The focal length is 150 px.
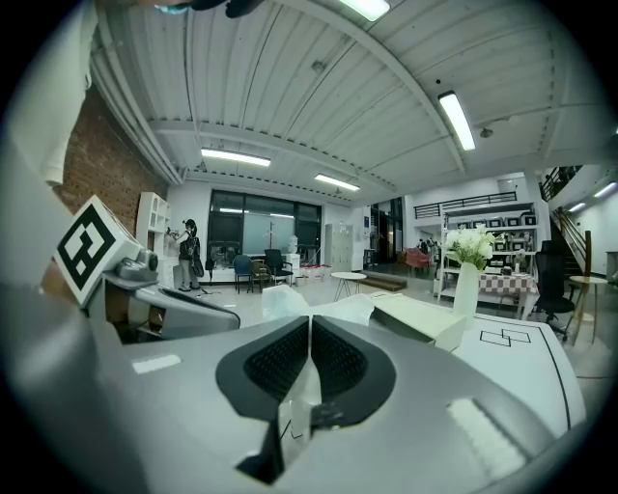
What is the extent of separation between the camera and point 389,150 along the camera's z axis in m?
2.157

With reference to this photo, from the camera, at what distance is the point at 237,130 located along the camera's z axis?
5.657 feet

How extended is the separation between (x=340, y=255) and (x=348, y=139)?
131.24 inches

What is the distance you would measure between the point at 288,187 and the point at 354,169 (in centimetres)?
200.8

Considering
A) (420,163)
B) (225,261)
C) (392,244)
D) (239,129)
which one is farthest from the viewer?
(392,244)

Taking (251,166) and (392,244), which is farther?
(392,244)

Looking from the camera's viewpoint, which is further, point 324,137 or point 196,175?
point 196,175

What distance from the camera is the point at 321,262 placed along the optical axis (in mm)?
4884

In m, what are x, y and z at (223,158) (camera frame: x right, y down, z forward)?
(-1.825, -1.782, 2.514)

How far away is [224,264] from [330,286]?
2880 millimetres

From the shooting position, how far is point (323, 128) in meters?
1.844

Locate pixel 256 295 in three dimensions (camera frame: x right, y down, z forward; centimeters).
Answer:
(-110.2, 105.1, 274.3)

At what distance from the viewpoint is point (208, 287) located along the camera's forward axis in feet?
9.706

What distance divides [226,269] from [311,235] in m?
2.783

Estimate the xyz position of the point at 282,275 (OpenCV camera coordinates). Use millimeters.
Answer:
(-633, 705, 3154)

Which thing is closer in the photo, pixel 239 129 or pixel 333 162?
pixel 239 129

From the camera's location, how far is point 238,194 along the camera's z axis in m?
3.766

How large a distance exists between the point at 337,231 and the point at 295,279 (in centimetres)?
203.8

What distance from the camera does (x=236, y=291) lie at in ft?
9.410

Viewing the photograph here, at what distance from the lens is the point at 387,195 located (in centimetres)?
389.5

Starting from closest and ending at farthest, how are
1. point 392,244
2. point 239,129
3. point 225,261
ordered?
point 239,129 < point 225,261 < point 392,244

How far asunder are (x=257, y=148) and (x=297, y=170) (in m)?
1.107

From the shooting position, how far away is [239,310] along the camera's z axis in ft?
6.813
